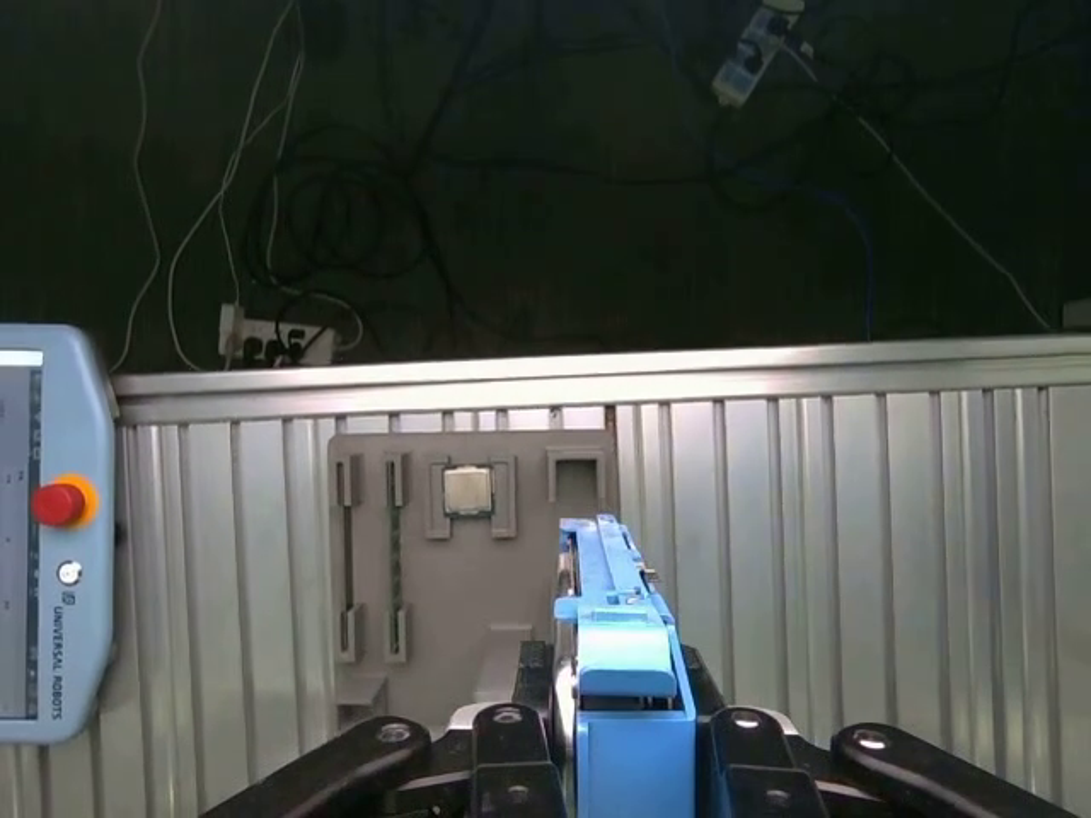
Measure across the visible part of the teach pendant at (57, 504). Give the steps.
Real size ≈ 29.2 cm
Edges: (57, 326), (57, 742)
Size in pixels = 742 - 326 = 416 px
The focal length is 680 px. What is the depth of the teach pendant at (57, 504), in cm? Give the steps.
Distance from the camera = focal length · real size / size in pixels = 680 · 29.2 / 416 = 47.7 cm
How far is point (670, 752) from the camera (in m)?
0.115
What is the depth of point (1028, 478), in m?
0.497
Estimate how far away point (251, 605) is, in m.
0.503
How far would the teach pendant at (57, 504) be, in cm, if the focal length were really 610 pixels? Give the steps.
Distance from the camera = focal length · real size / size in pixels = 610 · 29.2 / 416 = 42.8 cm
